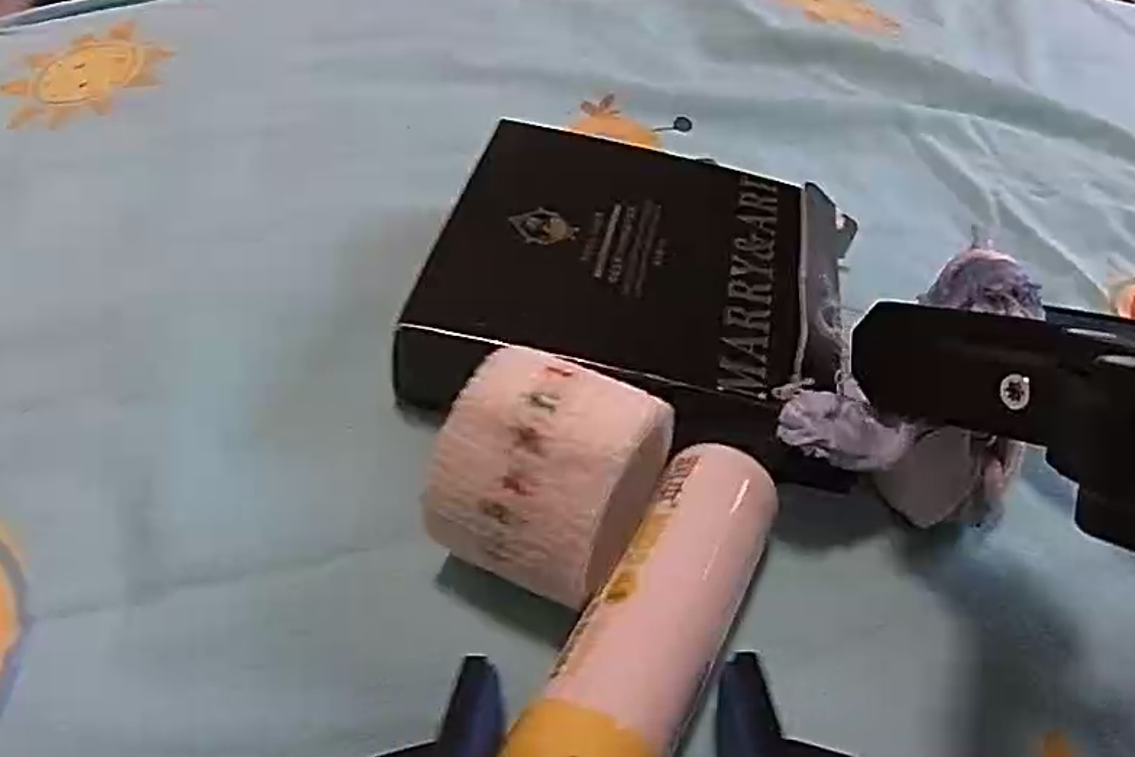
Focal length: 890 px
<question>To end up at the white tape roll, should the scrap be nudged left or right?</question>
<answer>left</answer>
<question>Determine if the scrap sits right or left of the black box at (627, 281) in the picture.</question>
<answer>right</answer>
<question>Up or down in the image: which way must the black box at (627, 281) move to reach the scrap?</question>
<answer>down</answer>
